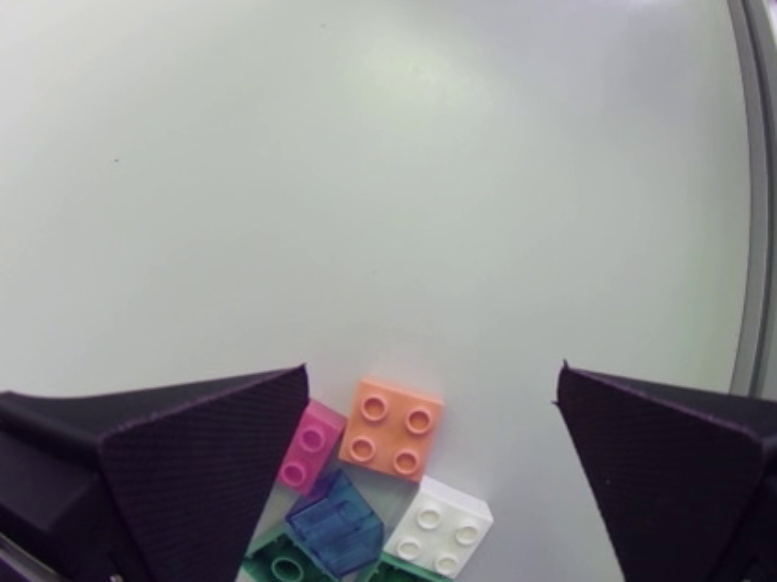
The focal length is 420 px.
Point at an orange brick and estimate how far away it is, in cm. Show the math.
Position in the image: (390, 427)
Opposite edges: (348, 417), (432, 441)
Span in pixels = sqrt((432 - 348)^2 + (441 - 417)^2) = 87 px
Actual span: about 3.1 cm
Depth = focal length * actual span / span in pixels = 420 * 3.1 / 87 = 15.0 cm
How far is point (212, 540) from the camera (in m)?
0.061
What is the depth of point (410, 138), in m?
0.175
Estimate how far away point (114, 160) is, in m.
0.170
